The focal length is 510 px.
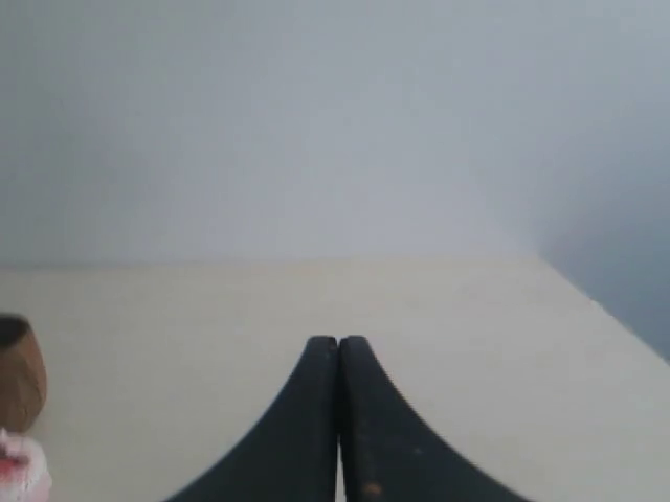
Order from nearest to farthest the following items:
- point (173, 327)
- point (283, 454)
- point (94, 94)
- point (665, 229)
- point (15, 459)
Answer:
1. point (283, 454)
2. point (15, 459)
3. point (173, 327)
4. point (94, 94)
5. point (665, 229)

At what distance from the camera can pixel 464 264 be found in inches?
28.43

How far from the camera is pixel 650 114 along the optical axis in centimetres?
68.0

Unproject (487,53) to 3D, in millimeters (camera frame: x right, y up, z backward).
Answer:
(184, 213, -623)

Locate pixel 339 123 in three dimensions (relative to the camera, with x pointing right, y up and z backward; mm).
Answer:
(8, 134, -640)

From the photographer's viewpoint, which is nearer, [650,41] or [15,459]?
[15,459]

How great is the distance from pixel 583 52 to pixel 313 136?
0.345m

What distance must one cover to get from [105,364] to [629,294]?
2.415 feet

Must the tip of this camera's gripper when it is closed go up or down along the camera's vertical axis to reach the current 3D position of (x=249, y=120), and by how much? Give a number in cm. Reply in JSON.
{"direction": "up", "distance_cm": 16.8}

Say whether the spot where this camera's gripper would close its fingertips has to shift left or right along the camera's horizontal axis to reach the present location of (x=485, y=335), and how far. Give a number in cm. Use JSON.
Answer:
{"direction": "right", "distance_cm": 16.1}

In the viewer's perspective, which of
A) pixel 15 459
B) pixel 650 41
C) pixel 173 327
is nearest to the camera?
pixel 15 459

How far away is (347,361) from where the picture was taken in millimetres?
101

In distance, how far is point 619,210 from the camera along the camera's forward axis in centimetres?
73.6

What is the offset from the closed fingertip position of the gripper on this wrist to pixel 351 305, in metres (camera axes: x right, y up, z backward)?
(0.019, -0.054, -0.485)

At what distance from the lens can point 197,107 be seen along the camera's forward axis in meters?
0.613

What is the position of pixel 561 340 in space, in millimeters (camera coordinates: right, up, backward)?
(242, -116, -553)

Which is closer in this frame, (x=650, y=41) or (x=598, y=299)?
(x=650, y=41)

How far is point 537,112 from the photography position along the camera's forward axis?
66.2 centimetres

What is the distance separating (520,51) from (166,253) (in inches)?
20.19

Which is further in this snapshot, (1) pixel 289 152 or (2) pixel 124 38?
(1) pixel 289 152

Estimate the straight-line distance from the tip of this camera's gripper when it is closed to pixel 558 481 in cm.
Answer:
34.1

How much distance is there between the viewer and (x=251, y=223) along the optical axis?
68.2cm

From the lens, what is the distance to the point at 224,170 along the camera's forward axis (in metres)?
0.649

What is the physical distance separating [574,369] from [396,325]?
7.03 inches

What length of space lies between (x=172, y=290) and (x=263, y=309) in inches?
4.75

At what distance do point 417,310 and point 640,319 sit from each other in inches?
17.49

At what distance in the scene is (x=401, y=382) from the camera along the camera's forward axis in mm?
478
